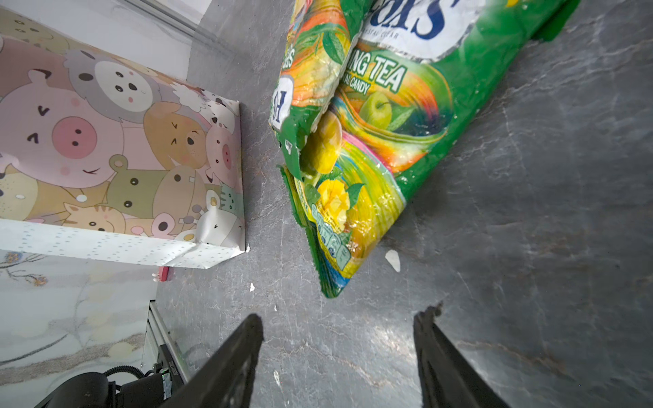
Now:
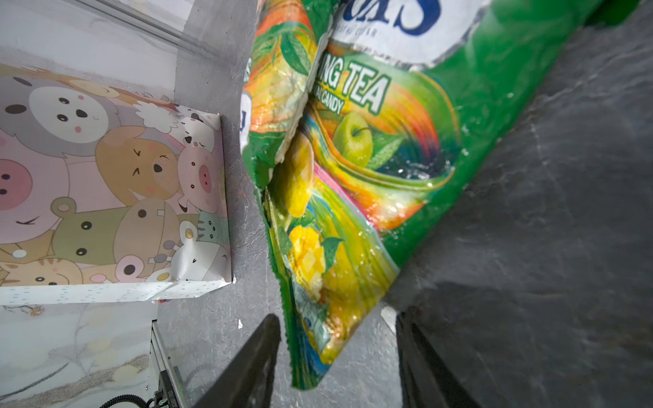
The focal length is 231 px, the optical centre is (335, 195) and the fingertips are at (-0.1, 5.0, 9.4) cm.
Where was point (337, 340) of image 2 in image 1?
[356, 258]
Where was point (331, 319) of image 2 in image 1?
[352, 242]
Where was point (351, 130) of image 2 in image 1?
[376, 104]
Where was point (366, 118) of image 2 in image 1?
[388, 96]
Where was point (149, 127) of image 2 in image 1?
[183, 105]
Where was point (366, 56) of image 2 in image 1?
[389, 52]
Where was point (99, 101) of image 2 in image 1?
[144, 78]
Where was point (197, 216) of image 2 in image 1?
[220, 187]
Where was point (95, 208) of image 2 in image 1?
[142, 167]
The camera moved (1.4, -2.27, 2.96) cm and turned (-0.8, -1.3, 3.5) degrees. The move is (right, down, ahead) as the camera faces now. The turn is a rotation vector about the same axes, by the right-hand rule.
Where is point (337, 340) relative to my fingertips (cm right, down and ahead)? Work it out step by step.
Match in image 1: (356, 258)
Lens distortion: small
Without the rotation = (356, 258) rotated by (0.8, 1.3, -3.5) degrees = (365, 253)
Disparity in y = 253 − 340 = -87 px
Pixels from centre = 253 − 195 = 58 px
Depth = (focal length × move down − pixels from centre × move ahead) ÷ disparity = (231 × (-2.27) − 58 × 2.96) ÷ (-87) = (-524.37 − 171.68) ÷ (-87) = -696.05 ÷ (-87) = 8.0 cm
Right of the camera ≈ 0.1 cm
Down from the camera ≈ 4.7 cm
Offset = (right, down, depth) − fingertips = (0.1, 4.7, 8.0) − (-0.1, 5.0, 9.4) = (0.2, -0.3, -1.4) cm
Between the fingers? yes
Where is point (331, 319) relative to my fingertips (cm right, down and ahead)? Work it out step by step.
Match in image 1: (352, 242)
Lens distortion: small
Without the rotation = (352, 242) rotated by (0.8, 1.3, -3.5) degrees = (360, 237)
Disparity in y = 237 − 319 = -82 px
Pixels from centre = 237 − 195 = 42 px
Depth = (focal length × move down − pixels from centre × move ahead) ÷ disparity = (231 × (-2.27) − 42 × 2.96) ÷ (-82) = (-524.37 − 124.32) ÷ (-82) = -648.69 ÷ (-82) = 7.9 cm
Right of the camera ≈ -0.1 cm
Down from the camera ≈ 4.0 cm
Offset = (right, down, depth) − fingertips = (-0.1, 4.0, 7.9) − (-0.1, 5.0, 9.4) = (0.0, -1.0, -1.5) cm
Between the fingers? maybe
